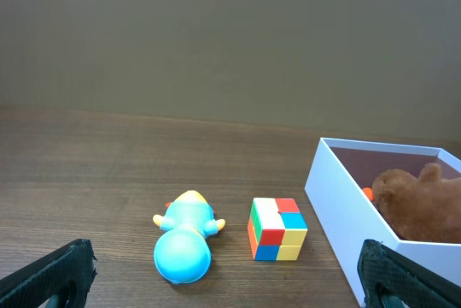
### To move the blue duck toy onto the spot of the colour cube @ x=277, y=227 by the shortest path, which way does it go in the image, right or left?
right

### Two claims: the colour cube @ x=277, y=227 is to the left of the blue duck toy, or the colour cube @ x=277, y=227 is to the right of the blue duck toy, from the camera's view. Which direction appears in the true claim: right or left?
right

